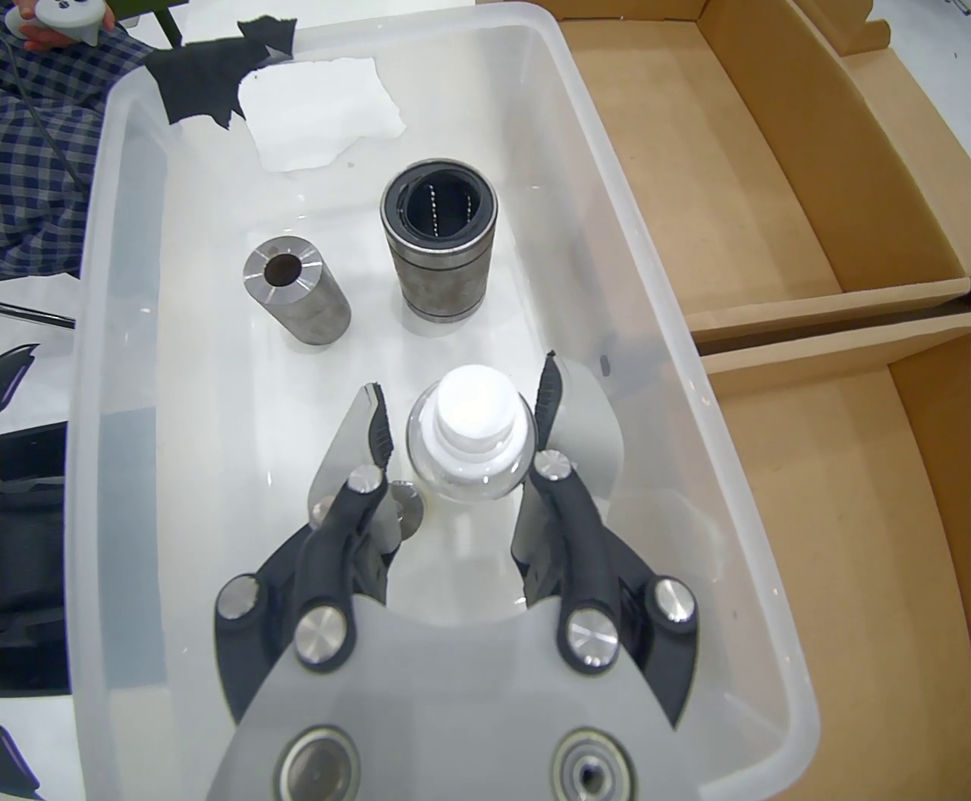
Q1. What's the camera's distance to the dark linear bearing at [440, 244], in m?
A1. 0.153 m

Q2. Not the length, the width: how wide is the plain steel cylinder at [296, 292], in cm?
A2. 3.6 cm

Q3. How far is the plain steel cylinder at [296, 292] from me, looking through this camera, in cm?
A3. 16.8 cm

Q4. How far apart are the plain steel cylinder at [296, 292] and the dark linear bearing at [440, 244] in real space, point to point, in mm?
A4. 72 mm

